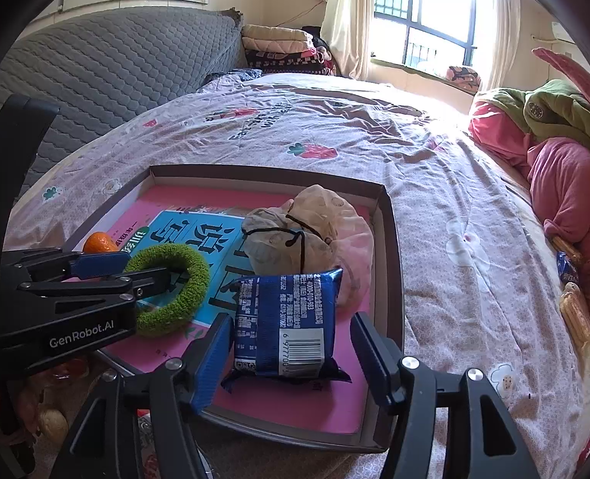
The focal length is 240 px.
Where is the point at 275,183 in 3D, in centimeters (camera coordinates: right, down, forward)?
(-2.2, -6.2, 25.3)

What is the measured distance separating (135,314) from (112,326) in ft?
0.049

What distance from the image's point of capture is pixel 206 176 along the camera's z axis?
0.875ft

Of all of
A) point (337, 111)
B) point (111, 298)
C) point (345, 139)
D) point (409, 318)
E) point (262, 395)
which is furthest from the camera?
point (337, 111)

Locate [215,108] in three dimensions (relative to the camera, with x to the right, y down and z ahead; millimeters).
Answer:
(-211, -354, 534)

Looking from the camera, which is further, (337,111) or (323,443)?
(337,111)

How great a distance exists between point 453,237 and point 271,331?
0.717 feet

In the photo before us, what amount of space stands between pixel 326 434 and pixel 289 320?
67 millimetres

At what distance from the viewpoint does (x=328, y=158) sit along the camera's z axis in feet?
1.108

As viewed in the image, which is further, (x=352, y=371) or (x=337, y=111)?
(x=337, y=111)

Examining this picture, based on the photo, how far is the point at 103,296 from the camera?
0.275 ft

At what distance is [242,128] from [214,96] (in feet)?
1.212

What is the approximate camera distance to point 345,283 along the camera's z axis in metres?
0.148

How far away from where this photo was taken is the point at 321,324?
0.368ft

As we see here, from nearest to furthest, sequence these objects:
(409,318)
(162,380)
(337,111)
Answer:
(162,380), (409,318), (337,111)

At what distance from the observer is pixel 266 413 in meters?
0.101

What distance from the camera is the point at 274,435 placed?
7.4 cm

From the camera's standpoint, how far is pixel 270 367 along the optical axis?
10.0 cm

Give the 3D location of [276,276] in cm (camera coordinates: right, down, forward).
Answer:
(-1.0, 2.0, 12.6)

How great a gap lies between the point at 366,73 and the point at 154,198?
2553 millimetres

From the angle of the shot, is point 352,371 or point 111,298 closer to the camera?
point 111,298

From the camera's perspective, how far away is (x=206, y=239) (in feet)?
0.666

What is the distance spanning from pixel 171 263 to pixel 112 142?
532 millimetres
